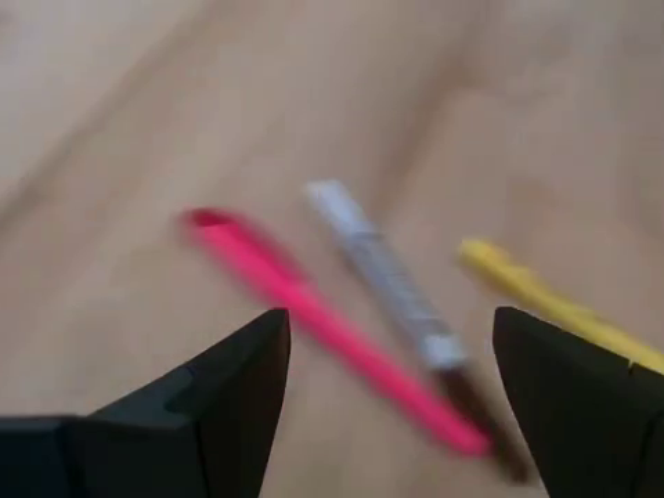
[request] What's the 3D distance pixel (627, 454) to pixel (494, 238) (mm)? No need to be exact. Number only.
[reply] 142
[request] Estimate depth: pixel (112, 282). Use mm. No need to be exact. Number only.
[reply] 172
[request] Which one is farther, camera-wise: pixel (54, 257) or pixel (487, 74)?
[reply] pixel (487, 74)
